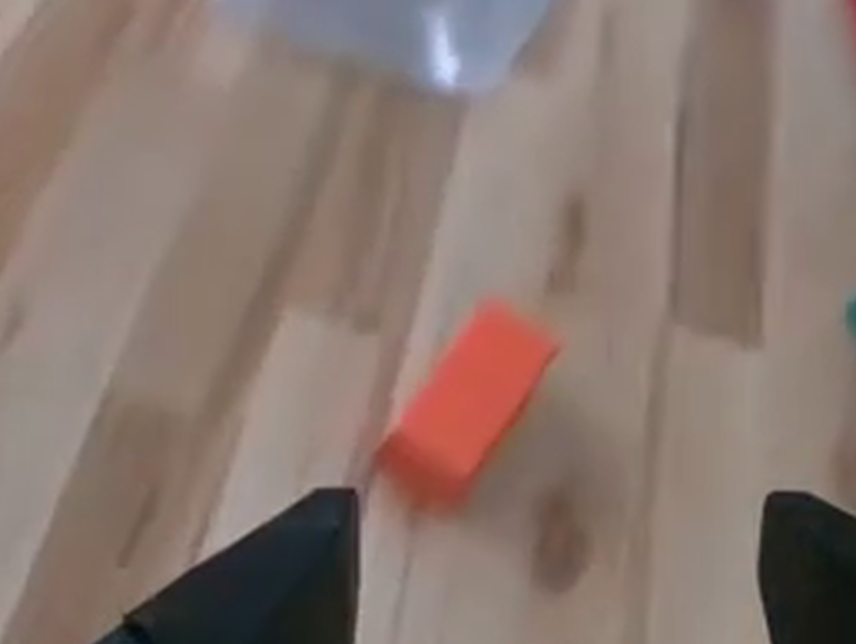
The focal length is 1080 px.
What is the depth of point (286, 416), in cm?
34.6
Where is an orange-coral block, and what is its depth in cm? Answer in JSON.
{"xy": [472, 400], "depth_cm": 33.4}
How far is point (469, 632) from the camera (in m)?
0.329
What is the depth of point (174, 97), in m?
0.395
